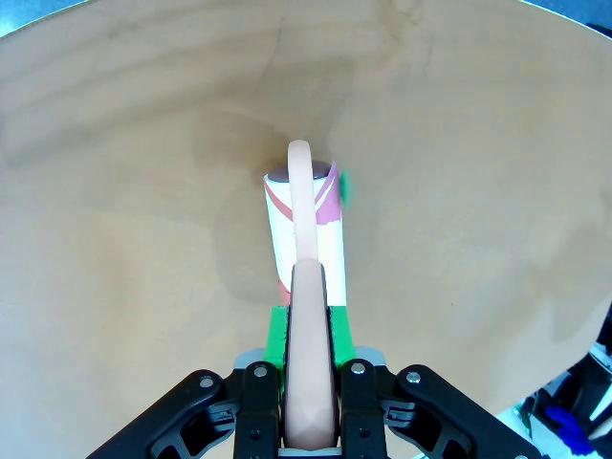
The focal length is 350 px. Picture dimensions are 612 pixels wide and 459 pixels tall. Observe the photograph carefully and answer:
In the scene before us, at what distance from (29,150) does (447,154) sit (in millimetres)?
302

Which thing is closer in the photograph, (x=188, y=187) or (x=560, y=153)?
(x=188, y=187)

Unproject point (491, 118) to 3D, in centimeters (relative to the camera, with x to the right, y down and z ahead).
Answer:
(15.6, -9.8, 25.1)

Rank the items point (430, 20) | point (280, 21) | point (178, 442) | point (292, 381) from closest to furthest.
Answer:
point (178, 442), point (292, 381), point (280, 21), point (430, 20)

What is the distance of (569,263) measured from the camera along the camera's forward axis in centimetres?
36.5

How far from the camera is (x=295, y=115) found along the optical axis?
21.2cm

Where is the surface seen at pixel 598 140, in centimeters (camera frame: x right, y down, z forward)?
(35.9, -11.6, 30.4)

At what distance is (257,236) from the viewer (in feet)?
0.78

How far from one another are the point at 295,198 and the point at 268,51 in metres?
0.10

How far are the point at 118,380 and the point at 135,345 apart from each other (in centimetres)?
4.6

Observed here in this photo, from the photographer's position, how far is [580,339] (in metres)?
0.48

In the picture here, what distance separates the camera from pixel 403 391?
0.10m

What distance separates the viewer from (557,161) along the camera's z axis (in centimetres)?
29.1

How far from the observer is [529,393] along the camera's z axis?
0.48m

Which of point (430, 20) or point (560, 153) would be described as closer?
point (430, 20)

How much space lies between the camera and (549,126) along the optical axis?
0.27 metres

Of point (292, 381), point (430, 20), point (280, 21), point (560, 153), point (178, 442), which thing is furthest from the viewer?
point (560, 153)

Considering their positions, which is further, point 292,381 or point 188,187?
point 188,187

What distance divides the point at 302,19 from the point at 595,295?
0.60 m

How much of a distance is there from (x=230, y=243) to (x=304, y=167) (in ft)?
0.30

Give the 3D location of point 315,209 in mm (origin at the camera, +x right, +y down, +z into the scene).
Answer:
(4, -12, 164)

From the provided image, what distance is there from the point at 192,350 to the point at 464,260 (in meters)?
0.25

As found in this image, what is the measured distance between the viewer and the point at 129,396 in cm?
25.7
